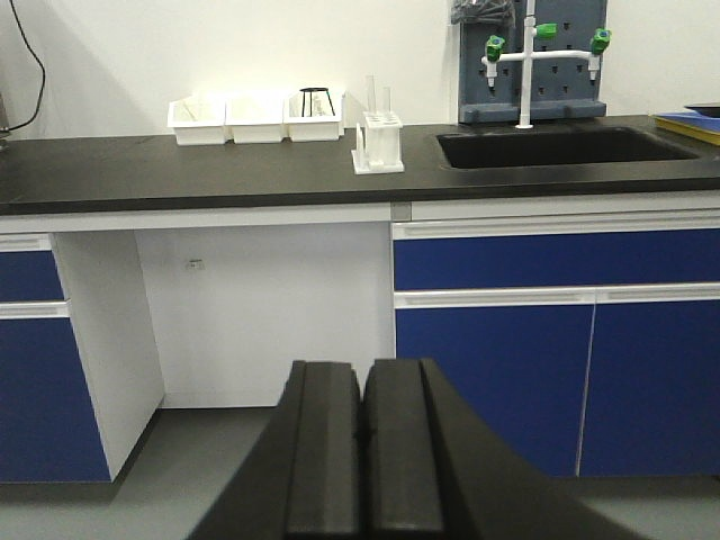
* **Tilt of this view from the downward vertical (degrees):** 65
